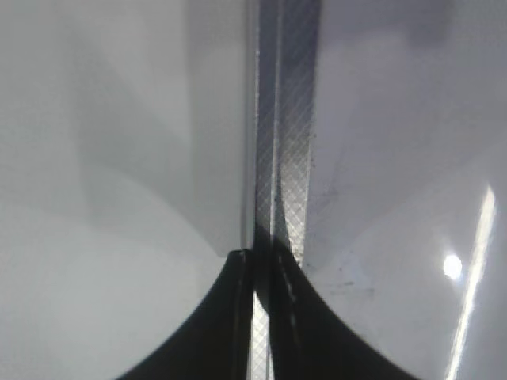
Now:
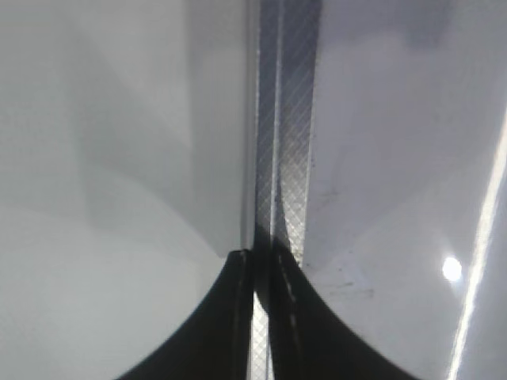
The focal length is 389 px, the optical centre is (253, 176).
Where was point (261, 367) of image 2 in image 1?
[262, 367]
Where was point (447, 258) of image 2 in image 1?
[448, 257]
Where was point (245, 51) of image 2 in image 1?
[244, 49]
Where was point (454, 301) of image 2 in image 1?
[454, 299]
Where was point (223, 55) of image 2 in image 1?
[221, 53]
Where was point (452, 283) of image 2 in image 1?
[452, 281]
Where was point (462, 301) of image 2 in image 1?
[462, 300]
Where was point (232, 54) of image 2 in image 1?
[231, 53]
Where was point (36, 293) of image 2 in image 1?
[36, 293]
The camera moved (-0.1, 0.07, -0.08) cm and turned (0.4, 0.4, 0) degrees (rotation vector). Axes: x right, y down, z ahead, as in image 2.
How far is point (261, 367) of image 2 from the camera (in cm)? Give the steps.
Same point in image 1: (262, 367)
Lens distortion: small
Without the rotation = (262, 367) rotated by (-0.4, -0.4, 0) degrees = (259, 370)
Shift in y = 370 − 367 = 3 px, too small to triangulate
Depth by eye ≈ 14.5 cm
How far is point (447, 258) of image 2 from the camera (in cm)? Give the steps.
Same point in image 1: (448, 257)
Lens distortion: small
Without the rotation = (448, 257) rotated by (-0.4, -0.4, 0) degrees = (445, 260)
Shift in x = 445 − 447 = -2 px, too small to triangulate
Depth by eye ≈ 13.8 cm
